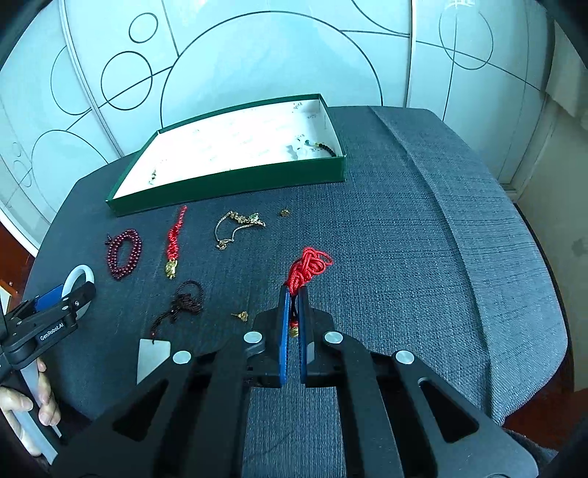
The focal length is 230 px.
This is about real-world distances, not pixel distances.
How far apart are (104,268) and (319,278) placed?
26.9 centimetres

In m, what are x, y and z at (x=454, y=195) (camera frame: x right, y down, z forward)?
(0.193, -0.052, 0.219)

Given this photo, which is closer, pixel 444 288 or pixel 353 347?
pixel 353 347

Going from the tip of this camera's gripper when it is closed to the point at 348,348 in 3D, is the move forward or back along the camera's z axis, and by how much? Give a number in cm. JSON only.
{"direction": "back", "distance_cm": 5.9}

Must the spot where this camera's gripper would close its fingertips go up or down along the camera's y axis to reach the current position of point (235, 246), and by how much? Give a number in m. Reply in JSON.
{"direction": "up", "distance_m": 0.029}

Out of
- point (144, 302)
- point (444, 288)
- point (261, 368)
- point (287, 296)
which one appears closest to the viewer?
point (261, 368)

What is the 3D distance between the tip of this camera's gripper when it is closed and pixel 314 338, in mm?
51

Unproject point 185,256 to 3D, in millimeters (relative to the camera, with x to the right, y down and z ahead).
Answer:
(-111, 19, 211)

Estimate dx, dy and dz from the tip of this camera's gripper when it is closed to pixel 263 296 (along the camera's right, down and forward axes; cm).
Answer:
(-2.6, 1.1, 4.9)

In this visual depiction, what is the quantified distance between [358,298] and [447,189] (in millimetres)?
182

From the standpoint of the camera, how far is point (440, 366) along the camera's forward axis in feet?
0.403

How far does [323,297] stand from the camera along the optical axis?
172 mm

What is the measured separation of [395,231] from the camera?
0.654ft

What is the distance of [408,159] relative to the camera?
260mm

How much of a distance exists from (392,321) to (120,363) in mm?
250

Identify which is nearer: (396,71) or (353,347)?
(353,347)

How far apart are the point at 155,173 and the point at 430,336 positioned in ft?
1.314

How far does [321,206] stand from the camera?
0.746 ft

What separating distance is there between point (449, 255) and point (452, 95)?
508 millimetres

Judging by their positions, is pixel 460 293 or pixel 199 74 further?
pixel 199 74

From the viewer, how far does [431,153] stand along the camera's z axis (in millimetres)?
268

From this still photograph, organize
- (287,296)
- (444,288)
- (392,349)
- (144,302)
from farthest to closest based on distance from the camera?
(144,302) → (444,288) → (392,349) → (287,296)

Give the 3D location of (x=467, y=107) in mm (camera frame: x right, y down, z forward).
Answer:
(476, -359, 404)

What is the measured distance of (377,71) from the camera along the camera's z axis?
34.5 cm

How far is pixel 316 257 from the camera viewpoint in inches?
5.33

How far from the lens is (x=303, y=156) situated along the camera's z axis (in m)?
0.266

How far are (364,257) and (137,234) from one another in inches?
10.12
